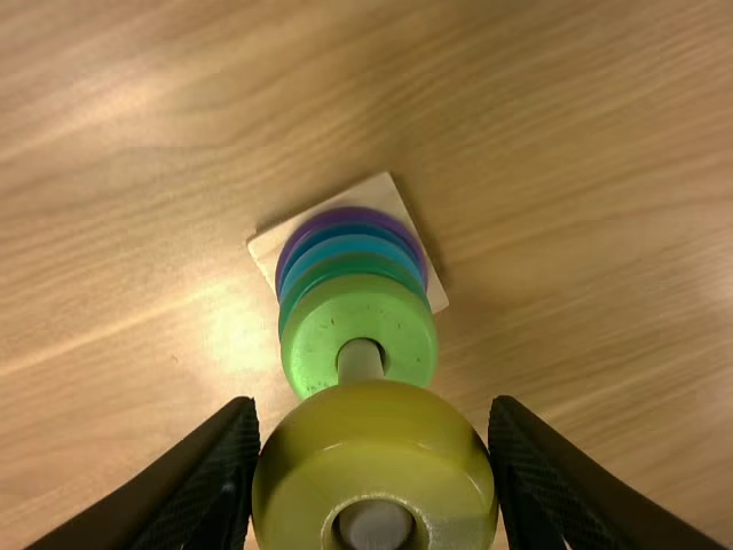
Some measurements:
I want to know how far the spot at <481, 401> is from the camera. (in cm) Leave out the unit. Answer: 29.1
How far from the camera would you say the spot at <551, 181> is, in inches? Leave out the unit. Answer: 10.3
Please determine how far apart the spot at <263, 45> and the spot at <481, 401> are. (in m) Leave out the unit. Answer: 0.247
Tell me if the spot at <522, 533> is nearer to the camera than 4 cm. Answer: No.
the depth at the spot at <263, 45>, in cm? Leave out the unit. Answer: 23.3
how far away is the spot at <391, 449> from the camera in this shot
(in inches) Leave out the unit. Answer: 3.1
